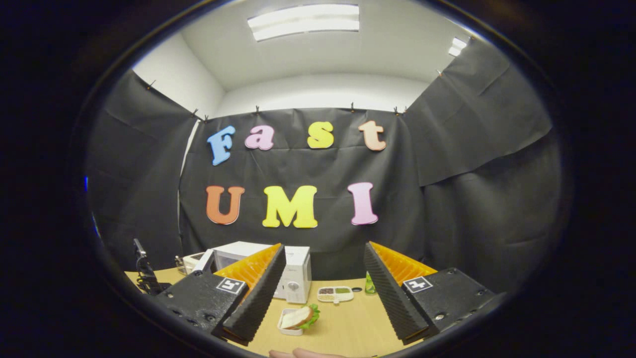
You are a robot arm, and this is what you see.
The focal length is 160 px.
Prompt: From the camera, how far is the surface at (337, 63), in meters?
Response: 1.450

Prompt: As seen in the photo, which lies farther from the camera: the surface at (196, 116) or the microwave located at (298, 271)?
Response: surface at (196, 116)

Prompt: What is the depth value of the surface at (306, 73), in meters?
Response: 1.588

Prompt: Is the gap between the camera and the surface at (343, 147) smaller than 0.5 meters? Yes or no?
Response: no

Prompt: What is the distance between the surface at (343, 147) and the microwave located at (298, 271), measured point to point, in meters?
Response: 0.918

